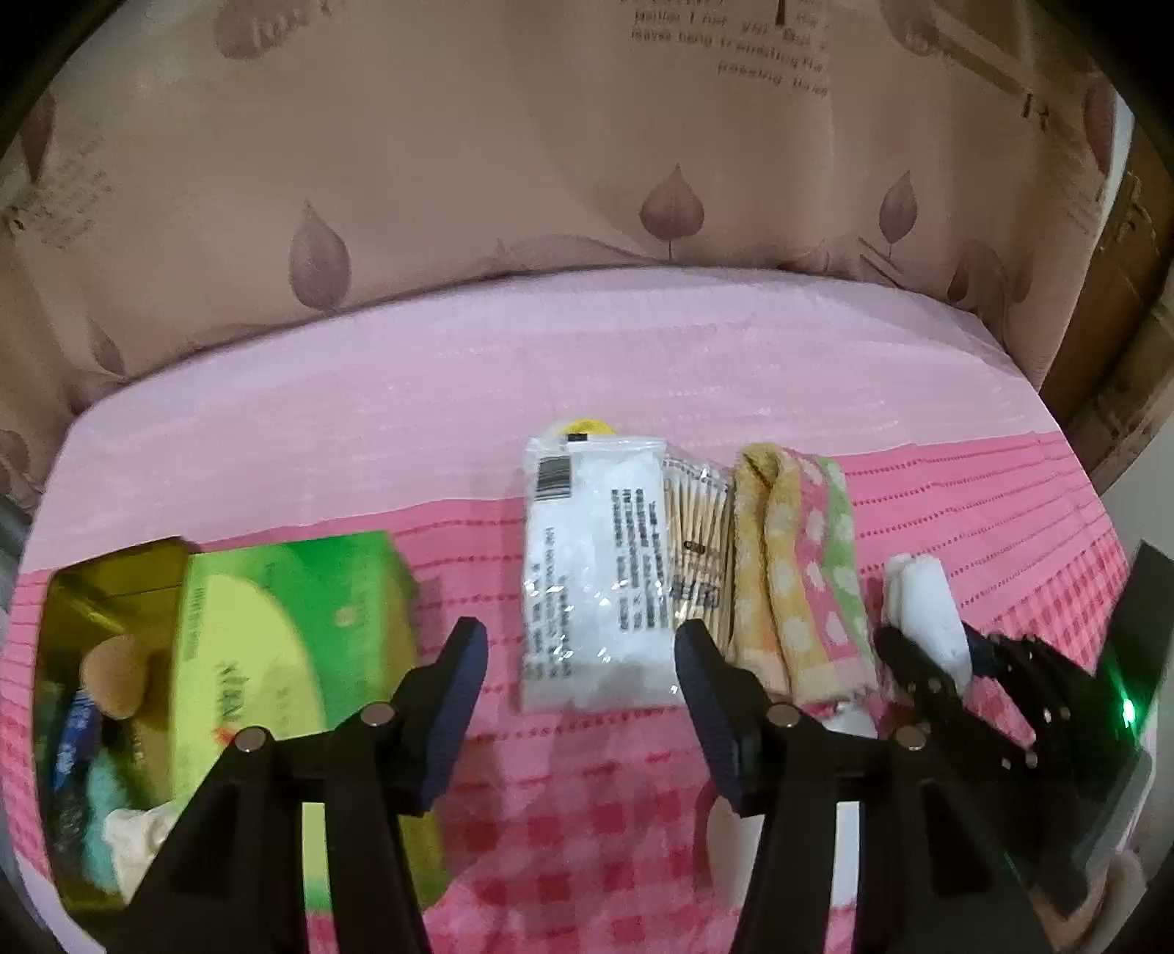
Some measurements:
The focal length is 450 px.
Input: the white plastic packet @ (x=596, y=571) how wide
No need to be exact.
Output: 5cm
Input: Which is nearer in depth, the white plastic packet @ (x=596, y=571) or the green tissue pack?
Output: The green tissue pack
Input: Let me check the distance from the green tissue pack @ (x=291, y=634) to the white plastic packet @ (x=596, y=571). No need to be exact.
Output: 11cm
